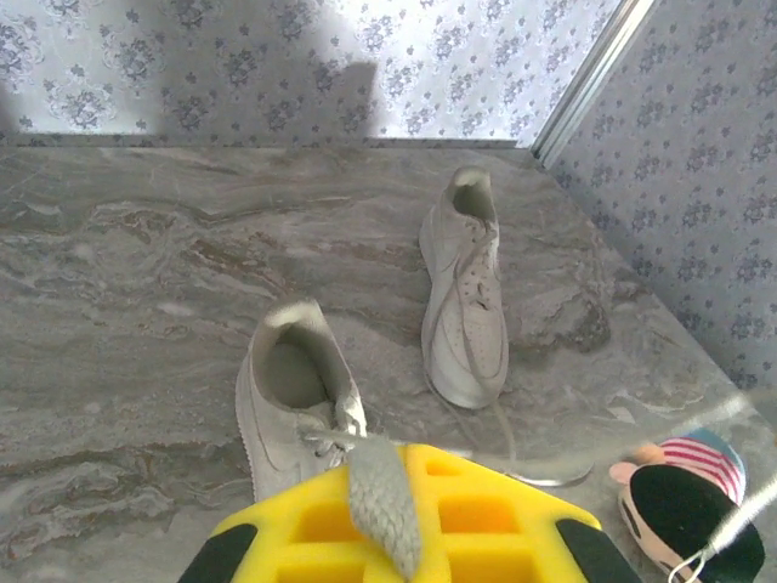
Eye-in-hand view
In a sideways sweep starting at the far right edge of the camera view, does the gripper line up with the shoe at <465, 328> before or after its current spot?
before
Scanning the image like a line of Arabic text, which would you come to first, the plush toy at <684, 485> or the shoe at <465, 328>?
the plush toy
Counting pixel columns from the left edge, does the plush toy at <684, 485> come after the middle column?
yes
